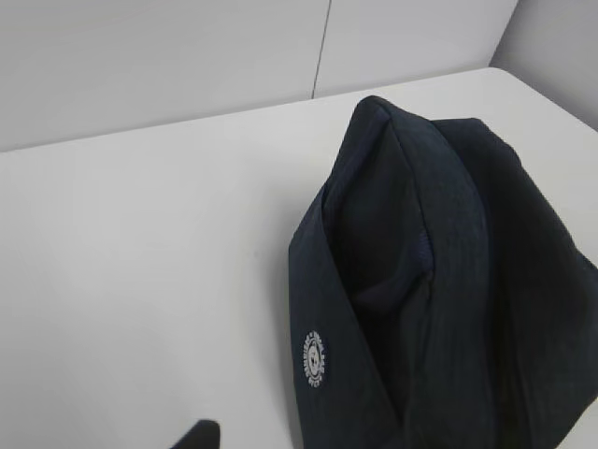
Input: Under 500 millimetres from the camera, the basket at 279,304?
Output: I can't find the basket in this picture.
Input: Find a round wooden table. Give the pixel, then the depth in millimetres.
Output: No round wooden table in view, so I can't say.
Input: How far from the camera would you say the bag at 439,282 is? I need it in millimetres.
Output: In this image, the depth of the bag at 439,282 is roughly 221 millimetres.
Input: So which is further, point 465,16 or point 346,326?
Output: Of point 465,16 and point 346,326, the one farther from the camera is point 465,16.
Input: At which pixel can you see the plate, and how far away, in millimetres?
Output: This photo doesn't show any plate.
